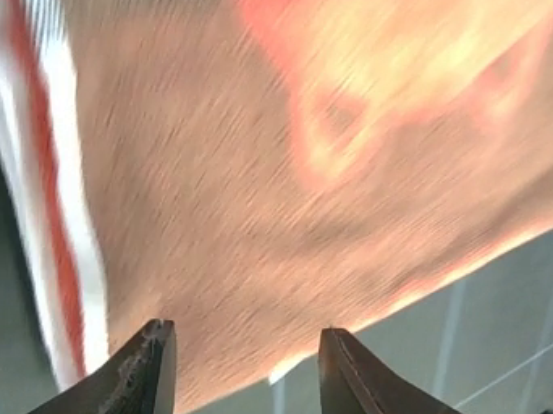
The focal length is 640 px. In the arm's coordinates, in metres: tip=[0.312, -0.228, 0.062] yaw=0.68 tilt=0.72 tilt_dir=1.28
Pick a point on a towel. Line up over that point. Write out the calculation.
Towel: pixel (288, 92)
Where the gripper would land: (175, 278)
Offset right in the picture ~ 0.036 m
Offset up in the picture ~ 0.046 m
Picture right, in the arm's axes = (cos(yaw), sin(yaw)) = (cos(0.68), sin(0.68)) = (0.778, 0.629)
Picture up, in the arm's axes = (-sin(yaw), cos(yaw)) = (-0.629, 0.778)
Move = offset right * picture right + offset up * picture up = 0.036 * (0.778, 0.629) + 0.046 * (-0.629, 0.778) = (-0.001, 0.058) m
New position = tip + move = (0.312, -0.228) + (-0.001, 0.058) = (0.311, -0.170) m
Distance to move = sqrt((-0.001)**2 + 0.058**2) = 0.058 m
Lined up before moving (within 0.02 m)? 0.058 >= 0.02, so no
